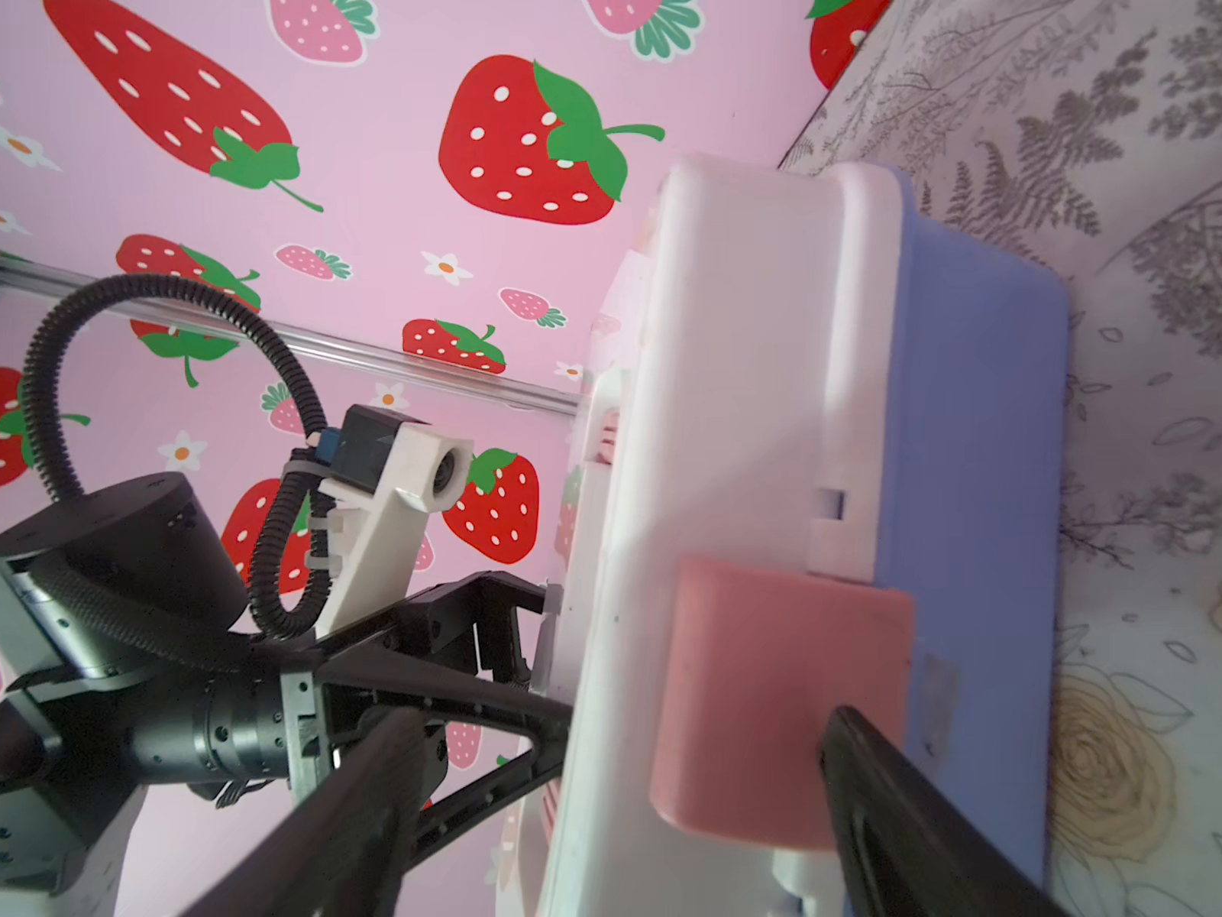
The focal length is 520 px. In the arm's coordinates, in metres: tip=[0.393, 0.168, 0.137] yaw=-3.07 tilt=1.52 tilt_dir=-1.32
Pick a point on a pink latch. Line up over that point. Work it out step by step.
Pink latch: pixel (771, 698)
Going straight down, the gripper lands at: (742, 758)
Offset right in the image: about 0.007 m
Offset up in the image: about 0.009 m
Image right, in the arm's axes = (cos(yaw), sin(yaw)) = (cos(-3.07), sin(-3.07)) = (-0.997, -0.072)
Image up, in the arm's axes = (-sin(yaw), cos(yaw)) = (0.072, -0.997)
Move = offset right * image right + offset up * image up = 0.007 * (-0.997, -0.072) + 0.009 * (0.072, -0.997) = (-0.006, -0.009) m
Goal = tip + move = (0.393, 0.168) + (-0.006, -0.009) = (0.387, 0.159) m
Length of the move = sqrt((-0.006)^2 + (-0.009)^2) = 0.011 m
Lined up before moving (within 0.02 m)? 0.011 < 0.02, so yes
